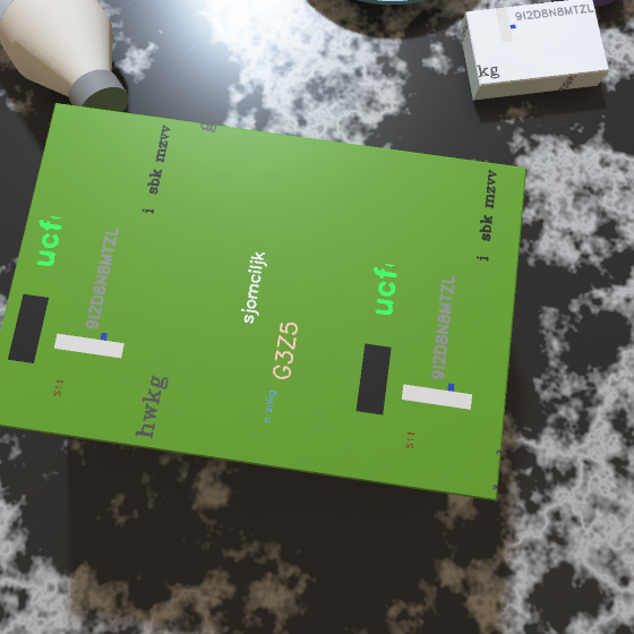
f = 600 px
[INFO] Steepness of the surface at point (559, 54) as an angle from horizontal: 0 degrees
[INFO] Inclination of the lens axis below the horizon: 80 degrees
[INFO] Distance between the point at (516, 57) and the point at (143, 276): 264 millimeters
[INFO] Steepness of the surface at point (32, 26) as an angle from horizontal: 34 degrees
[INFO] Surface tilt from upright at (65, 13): 54 degrees
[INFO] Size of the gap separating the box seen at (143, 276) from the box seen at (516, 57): 86 millimeters
